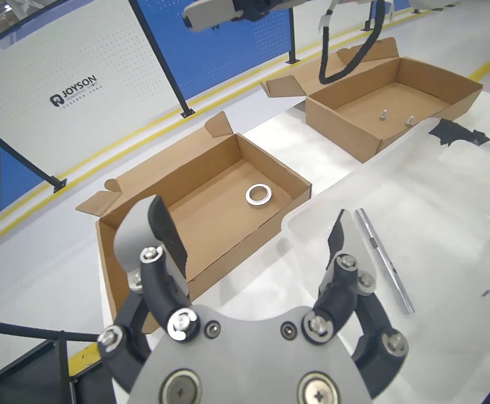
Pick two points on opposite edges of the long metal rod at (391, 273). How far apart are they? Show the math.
Real span ~ 15.0 cm
Endpoints: (360, 208), (410, 313)
Apparent span = sqrt((410 - 360)**2 + (313 - 208)**2) = 116 px
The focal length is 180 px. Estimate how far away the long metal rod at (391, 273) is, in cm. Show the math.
Distance = focal length * real span / apparent span = 180 * 15.0 / 116 = 23.3 cm
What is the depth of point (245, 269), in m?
0.290
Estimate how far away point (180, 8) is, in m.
1.307
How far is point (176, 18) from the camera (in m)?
1.332
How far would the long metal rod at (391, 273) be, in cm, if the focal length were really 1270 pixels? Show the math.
Distance = focal length * real span / apparent span = 1270 * 15.0 / 116 = 164.2 cm
